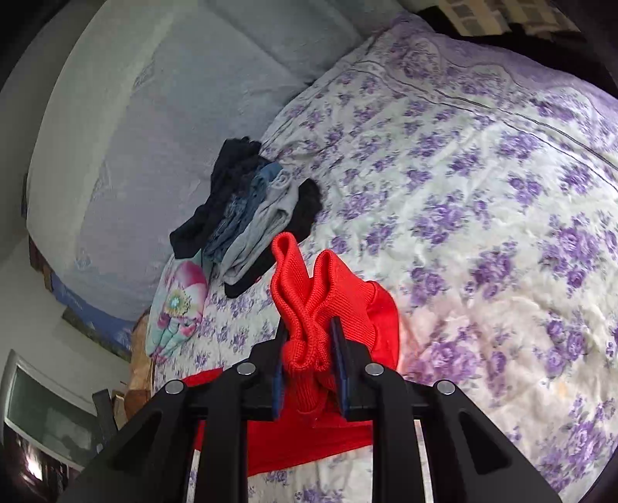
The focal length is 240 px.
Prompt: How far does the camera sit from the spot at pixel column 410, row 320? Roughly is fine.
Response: 9 in

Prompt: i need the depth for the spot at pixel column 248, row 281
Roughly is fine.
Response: 20 in

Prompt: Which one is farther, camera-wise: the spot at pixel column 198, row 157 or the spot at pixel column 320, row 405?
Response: the spot at pixel column 198, row 157

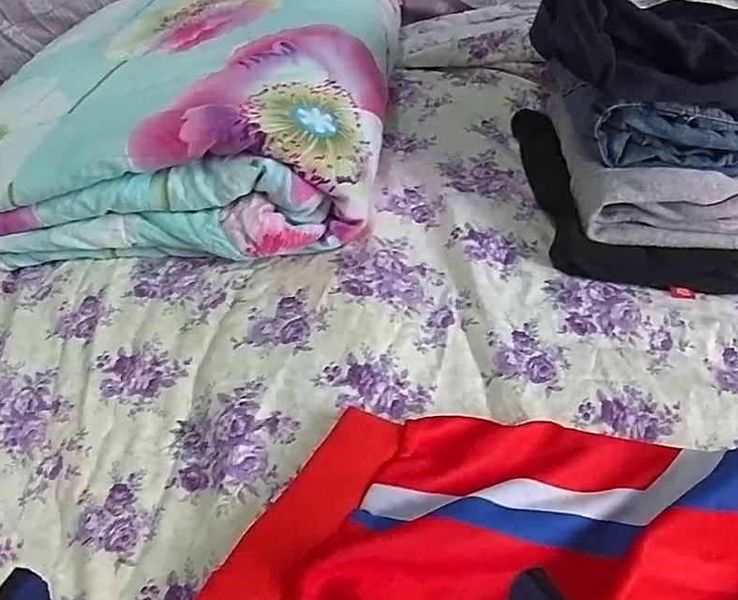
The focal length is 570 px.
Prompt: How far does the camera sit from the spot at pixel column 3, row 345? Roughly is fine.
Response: 15 in

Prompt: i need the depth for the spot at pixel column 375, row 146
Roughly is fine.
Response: 17 in

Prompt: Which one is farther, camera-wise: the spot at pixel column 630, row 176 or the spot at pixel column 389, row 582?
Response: the spot at pixel column 630, row 176

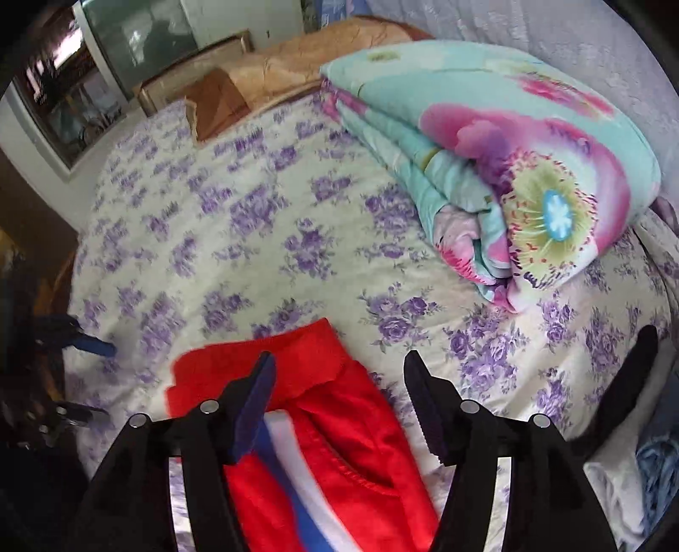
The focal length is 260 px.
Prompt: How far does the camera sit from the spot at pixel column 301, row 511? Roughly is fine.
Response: 5 in

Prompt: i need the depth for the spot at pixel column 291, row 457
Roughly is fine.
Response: 6 in

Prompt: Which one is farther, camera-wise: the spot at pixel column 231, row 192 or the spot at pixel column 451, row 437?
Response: the spot at pixel column 231, row 192

